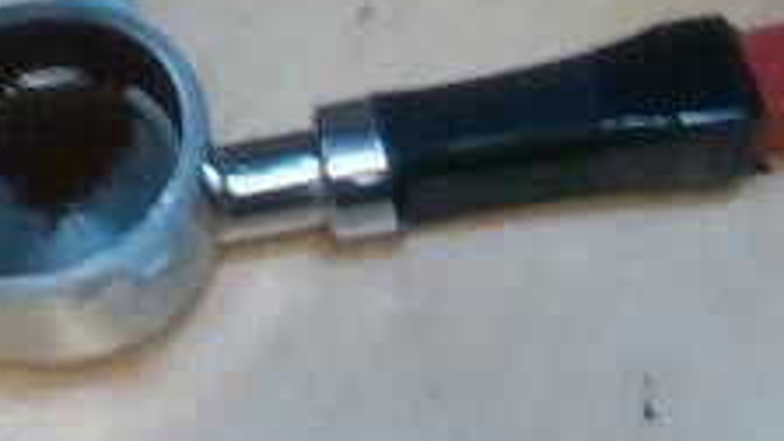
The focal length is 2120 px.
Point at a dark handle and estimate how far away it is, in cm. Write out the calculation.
Position in the image: (656, 113)
Opposite edges: (395, 174), (753, 91)
Span in the image = √((753 − 395)² + (174 − 91)²) = 367 px
Physical span ≈ 6.9 cm
Depth = focal length × physical span ÷ span in the image = 2120 × 6.9 ÷ 367 = 39.9 cm
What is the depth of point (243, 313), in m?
0.393
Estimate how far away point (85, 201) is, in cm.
38.7
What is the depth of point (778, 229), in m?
0.410
